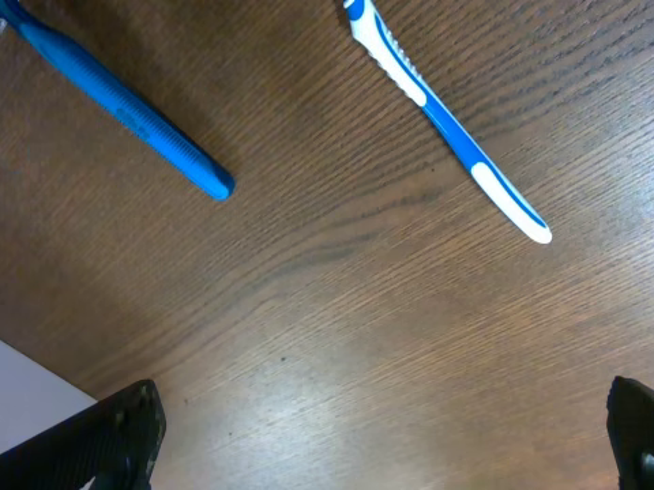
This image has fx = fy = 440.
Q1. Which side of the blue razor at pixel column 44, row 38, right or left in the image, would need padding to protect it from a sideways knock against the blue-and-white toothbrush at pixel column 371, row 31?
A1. Right.

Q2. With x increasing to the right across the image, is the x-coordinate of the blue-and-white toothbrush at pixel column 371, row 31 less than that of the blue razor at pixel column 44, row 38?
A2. No.

